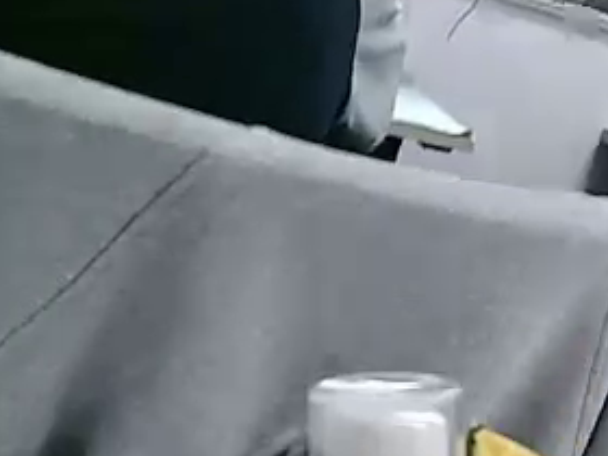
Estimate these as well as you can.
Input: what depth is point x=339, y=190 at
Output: 0.435 metres
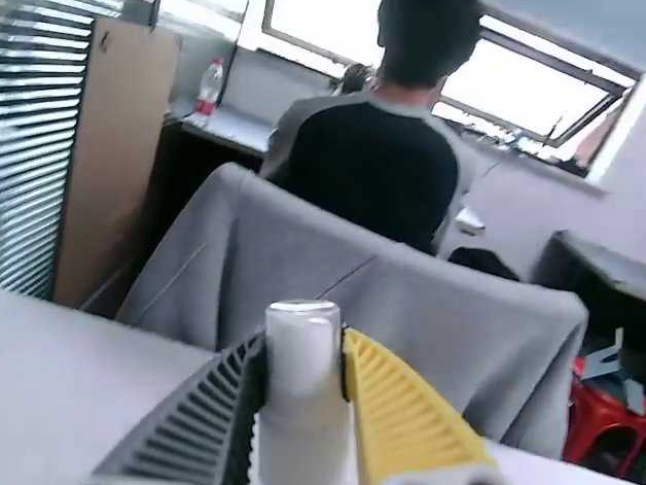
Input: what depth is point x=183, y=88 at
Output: 1.288 metres
